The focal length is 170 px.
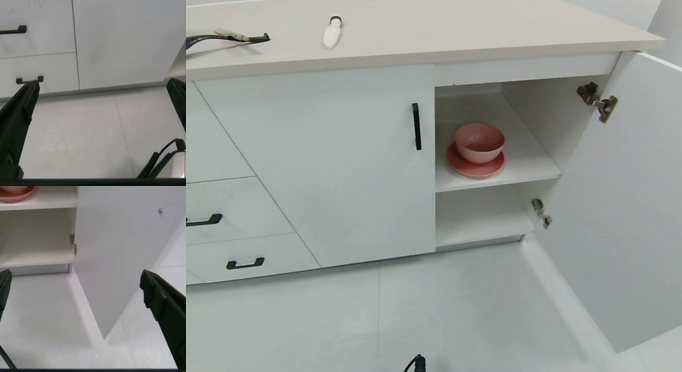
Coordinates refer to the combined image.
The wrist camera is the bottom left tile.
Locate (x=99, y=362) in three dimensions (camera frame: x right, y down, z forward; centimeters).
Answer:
(2.4, 33.3, 67.6)

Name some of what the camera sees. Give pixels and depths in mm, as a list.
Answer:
- plate (11, 193): 559 mm
- open door (127, 247): 375 mm

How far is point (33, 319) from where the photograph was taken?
2.380ft

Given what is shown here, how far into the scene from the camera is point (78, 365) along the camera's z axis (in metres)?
0.655

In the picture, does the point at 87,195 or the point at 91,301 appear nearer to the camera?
the point at 87,195

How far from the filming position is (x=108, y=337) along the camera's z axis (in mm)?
743

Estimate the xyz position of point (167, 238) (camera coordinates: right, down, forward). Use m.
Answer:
(0.112, -0.063, 0.280)

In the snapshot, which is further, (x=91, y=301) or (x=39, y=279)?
(x=39, y=279)

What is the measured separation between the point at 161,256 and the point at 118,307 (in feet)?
0.696

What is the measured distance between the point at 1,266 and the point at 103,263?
519 mm

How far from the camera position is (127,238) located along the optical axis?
0.369 metres

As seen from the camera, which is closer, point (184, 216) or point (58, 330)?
point (184, 216)

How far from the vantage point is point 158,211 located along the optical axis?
0.284 m

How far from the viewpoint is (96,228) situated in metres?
0.493

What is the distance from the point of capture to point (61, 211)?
1.061 meters

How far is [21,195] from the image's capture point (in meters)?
0.555

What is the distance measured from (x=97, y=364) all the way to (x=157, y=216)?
588 millimetres

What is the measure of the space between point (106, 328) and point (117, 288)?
0.187 m
